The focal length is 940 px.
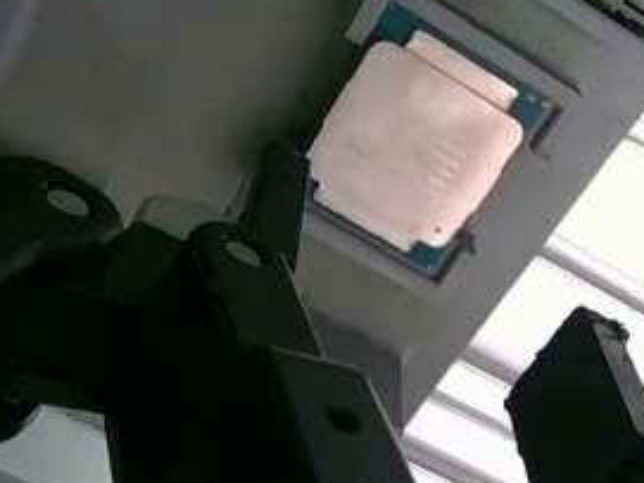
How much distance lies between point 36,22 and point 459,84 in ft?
0.341

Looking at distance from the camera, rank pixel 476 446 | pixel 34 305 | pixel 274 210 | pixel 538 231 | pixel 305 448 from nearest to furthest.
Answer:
pixel 305 448 → pixel 34 305 → pixel 274 210 → pixel 538 231 → pixel 476 446

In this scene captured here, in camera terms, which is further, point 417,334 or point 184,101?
point 417,334

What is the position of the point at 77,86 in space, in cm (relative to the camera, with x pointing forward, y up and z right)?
(24.3, 3.8, -6.1)

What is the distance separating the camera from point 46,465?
30.0 centimetres

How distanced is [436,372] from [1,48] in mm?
143

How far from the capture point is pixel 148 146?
24.8cm

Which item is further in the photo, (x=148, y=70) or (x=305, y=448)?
(x=148, y=70)

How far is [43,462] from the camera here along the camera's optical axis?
29.9 centimetres

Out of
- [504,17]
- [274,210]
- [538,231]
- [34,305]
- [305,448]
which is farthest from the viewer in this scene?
[538,231]

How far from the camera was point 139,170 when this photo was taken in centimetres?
25.1

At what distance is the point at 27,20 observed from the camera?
0.774ft

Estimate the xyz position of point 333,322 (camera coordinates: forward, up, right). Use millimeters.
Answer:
(263, -23, 3)

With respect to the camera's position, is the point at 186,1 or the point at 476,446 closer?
the point at 186,1

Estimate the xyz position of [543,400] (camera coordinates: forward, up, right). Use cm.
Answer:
(14.5, -2.5, 3.5)

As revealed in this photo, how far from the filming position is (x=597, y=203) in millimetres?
254

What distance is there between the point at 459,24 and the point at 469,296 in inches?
2.99

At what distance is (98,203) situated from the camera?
0.112m

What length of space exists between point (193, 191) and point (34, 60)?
50 mm

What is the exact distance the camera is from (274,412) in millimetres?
83

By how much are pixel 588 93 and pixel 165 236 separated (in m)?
0.148

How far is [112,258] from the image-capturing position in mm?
111
